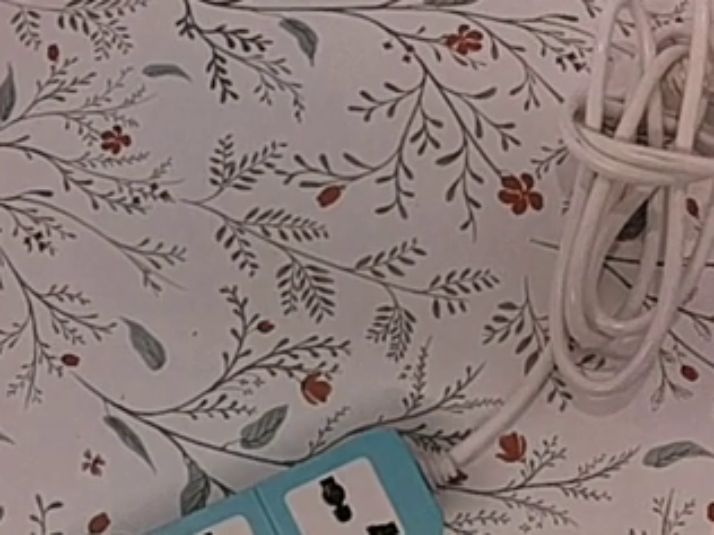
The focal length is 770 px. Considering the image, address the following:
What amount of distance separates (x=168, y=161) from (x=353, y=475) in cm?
15.8

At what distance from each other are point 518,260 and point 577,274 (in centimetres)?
3.9

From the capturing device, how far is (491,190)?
1.042 ft

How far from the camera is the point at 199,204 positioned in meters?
0.325

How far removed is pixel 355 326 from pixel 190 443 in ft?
0.270

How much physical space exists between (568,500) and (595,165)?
130 millimetres

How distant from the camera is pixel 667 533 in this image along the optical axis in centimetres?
28.2

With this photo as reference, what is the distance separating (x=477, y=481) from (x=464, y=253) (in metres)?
0.092

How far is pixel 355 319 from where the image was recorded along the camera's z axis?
31.0 cm

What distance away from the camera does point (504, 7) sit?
13.24 inches

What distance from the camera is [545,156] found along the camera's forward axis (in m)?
0.319

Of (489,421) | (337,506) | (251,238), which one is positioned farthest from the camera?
(251,238)

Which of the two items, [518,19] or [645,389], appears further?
[518,19]

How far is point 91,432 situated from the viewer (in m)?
0.306

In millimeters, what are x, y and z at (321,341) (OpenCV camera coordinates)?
(-14, 30, 308)

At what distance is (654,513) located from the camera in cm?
28.5

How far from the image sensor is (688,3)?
332 mm

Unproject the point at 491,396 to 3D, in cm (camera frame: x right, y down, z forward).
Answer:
(5.3, 5.1, 30.0)

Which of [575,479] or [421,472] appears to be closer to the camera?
[421,472]

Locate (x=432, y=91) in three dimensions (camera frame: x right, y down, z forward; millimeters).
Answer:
(33, -77, 329)

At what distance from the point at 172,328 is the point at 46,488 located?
9.0cm

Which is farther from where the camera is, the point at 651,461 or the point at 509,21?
the point at 509,21

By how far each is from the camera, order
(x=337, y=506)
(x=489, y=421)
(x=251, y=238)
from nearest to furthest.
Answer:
(x=337, y=506), (x=489, y=421), (x=251, y=238)
